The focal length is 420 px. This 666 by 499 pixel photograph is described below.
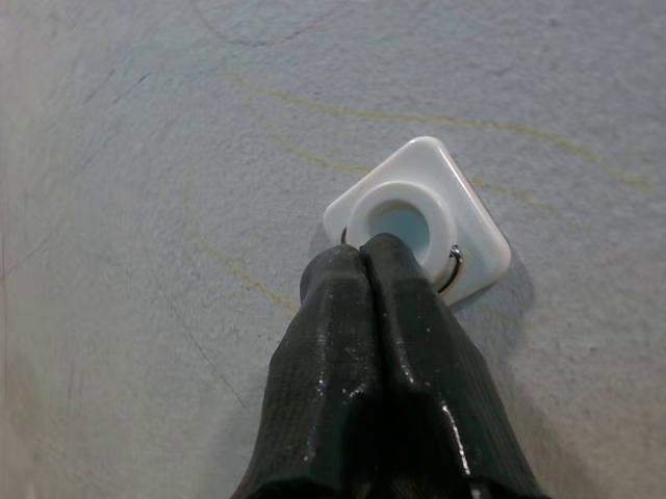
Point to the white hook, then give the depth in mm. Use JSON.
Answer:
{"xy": [418, 213], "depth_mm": 104}

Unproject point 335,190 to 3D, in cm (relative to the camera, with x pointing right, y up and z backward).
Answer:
(0.1, 1.6, -12.4)

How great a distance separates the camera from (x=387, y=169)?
111 mm

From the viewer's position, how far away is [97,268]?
7.86 inches

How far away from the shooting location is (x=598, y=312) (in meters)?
0.09

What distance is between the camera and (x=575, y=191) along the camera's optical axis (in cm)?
9.0

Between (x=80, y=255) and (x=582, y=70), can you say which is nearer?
(x=582, y=70)

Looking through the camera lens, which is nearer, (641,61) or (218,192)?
(641,61)

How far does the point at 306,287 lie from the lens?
10.4cm

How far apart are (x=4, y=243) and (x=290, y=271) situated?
0.23m

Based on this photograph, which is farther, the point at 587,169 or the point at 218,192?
the point at 218,192

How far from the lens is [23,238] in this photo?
0.24 m

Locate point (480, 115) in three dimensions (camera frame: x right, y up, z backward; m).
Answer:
(0.035, 0.031, -0.101)

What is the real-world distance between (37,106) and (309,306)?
0.780ft

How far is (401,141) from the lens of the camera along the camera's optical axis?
112 mm

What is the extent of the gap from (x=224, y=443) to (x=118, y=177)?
123 millimetres

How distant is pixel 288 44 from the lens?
13.3 cm

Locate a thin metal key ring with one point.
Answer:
(456,272)

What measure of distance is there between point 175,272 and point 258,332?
0.155 ft
